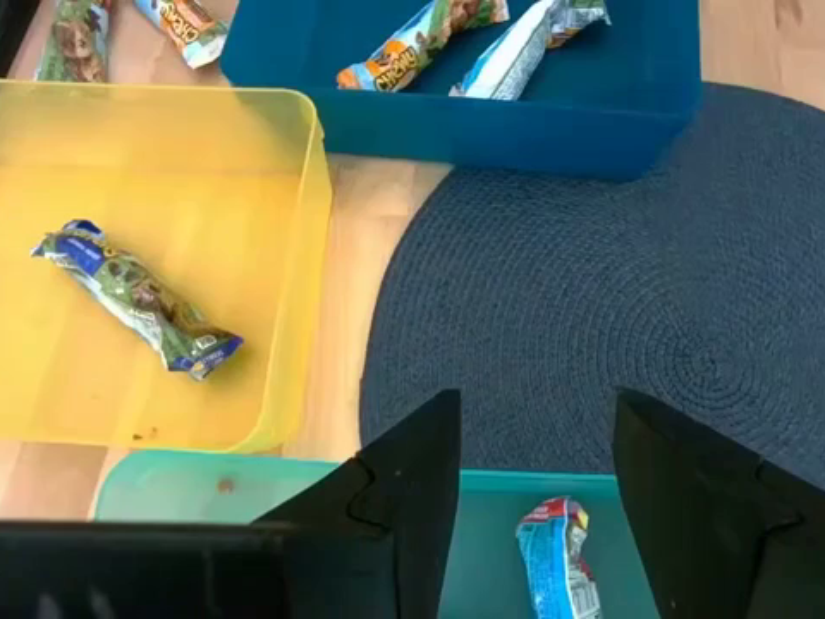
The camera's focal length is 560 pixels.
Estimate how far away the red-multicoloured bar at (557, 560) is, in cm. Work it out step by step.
Physical size ~ 2.7 cm
Endpoints: (523, 565), (583, 557)
Size in pixels = sqrt((583 - 523)**2 + (565 - 557)**2) = 61 px
Distance = focal length * physical size / size in pixels = 560 * 2.7 / 61 = 24.8 cm
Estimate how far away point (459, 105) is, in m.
0.287
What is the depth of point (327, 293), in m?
0.325
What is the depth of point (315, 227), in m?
0.309
